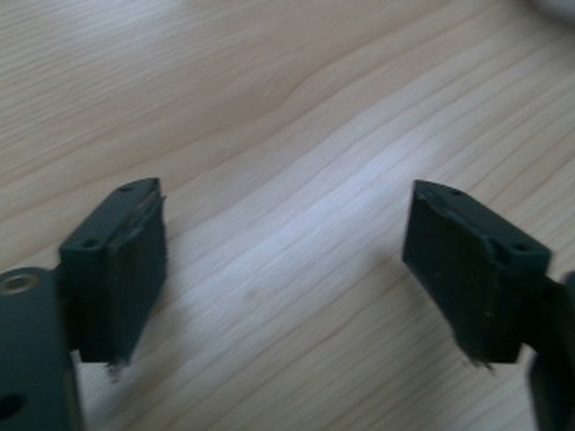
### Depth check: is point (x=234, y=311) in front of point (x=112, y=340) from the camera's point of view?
No

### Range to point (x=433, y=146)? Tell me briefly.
Looking through the camera, point (x=433, y=146) is about 13.4 cm away.

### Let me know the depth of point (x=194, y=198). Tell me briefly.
Measured from the camera, point (x=194, y=198) is 11.6 cm away.

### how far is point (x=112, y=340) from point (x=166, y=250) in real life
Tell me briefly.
Taking depth into account, point (x=166, y=250) and point (x=112, y=340) are 3.7 cm apart.

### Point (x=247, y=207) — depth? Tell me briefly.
From the viewpoint of this photo, point (x=247, y=207) is 11.7 cm away.

